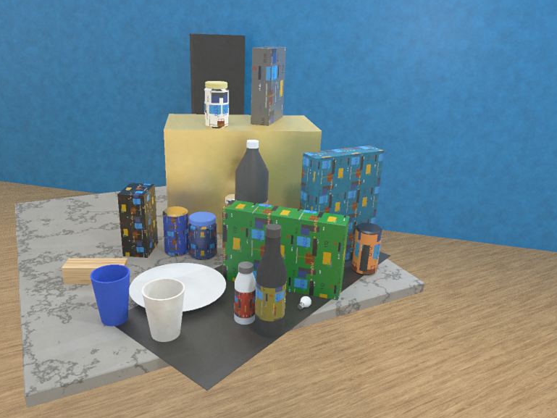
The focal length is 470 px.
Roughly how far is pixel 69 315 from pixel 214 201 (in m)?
0.522

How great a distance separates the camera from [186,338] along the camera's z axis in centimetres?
92.7

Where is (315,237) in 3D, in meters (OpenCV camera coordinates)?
(0.082, 0.065, 1.044)

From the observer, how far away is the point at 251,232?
1.082m

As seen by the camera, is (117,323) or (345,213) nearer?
(117,323)

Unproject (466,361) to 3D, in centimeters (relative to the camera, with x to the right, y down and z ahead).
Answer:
(89.5, 72.6, 222.7)

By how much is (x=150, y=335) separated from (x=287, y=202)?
617 mm

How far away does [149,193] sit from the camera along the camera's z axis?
1.220 m

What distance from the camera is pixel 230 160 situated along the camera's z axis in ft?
4.372

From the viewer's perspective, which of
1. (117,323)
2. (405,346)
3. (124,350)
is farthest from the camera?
(405,346)

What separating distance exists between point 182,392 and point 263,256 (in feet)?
4.305

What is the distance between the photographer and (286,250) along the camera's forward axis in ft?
3.523

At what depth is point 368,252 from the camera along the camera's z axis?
1.172m

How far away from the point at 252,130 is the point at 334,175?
308 mm

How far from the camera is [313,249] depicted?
1.055 m

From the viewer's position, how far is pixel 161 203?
5.289 feet

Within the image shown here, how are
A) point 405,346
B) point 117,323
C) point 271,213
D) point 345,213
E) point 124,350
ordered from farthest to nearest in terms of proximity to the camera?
1. point 405,346
2. point 345,213
3. point 271,213
4. point 117,323
5. point 124,350

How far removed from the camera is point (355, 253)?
1195 millimetres

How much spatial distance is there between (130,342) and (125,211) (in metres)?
0.393

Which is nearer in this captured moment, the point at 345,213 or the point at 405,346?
the point at 345,213

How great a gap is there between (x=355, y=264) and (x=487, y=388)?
1.297 m

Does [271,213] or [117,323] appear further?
[271,213]

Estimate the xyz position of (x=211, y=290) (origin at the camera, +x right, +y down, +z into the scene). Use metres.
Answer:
(-0.156, 0.188, 1.084)
